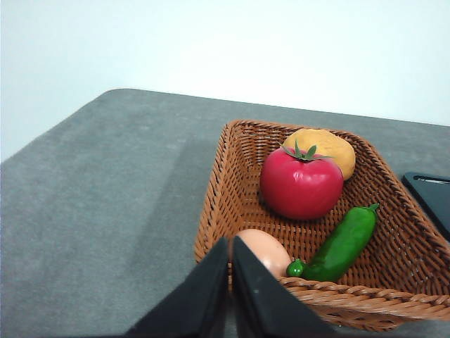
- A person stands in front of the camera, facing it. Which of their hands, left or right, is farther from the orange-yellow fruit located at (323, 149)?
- right
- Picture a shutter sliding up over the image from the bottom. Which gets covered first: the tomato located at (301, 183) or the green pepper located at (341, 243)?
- the green pepper
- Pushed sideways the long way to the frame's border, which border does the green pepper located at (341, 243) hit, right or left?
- left
